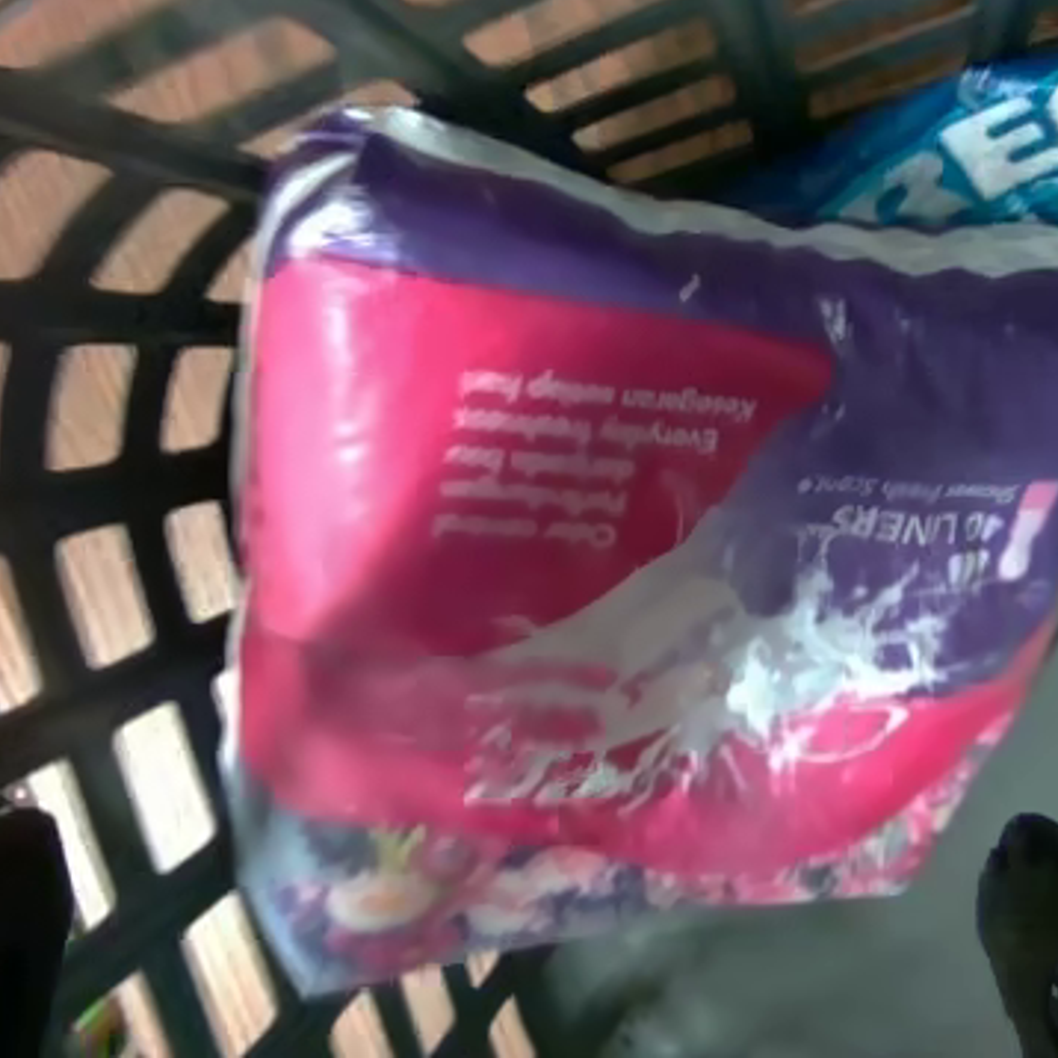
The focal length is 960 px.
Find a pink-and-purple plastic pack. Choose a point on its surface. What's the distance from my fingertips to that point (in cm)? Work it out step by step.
Where the fingertips would meet: pixel (511, 868), depth ≈ 9.5 cm
Pink-and-purple plastic pack: pixel (690, 557), depth ≈ 13.2 cm
Forward = object depth - fingertip depth = 13.2 - 9.5 = 3.7 cm
Right of the fingertips ≈ 2.4 cm
Down from the fingertips ≈ -3.0 cm
Straight-line distance = √(forward² + right² + down²) = √(3.7² + 2.4² + (-3.0)²) = 5.3 cm
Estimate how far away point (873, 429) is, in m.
0.130
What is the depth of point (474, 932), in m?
0.156
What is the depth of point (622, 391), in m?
0.117
